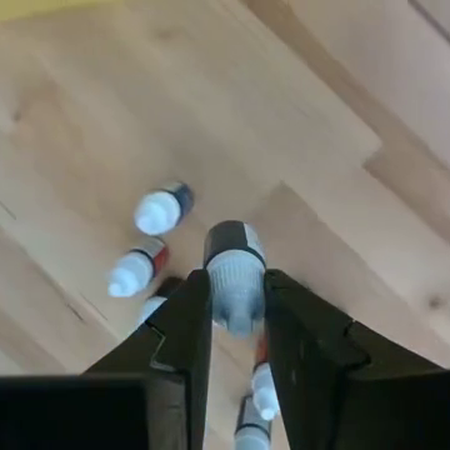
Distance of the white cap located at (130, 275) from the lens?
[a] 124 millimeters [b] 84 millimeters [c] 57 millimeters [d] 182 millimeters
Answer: d
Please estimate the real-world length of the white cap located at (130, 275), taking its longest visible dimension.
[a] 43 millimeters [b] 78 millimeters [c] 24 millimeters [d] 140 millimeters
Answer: c
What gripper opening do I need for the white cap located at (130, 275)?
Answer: 16 millimeters
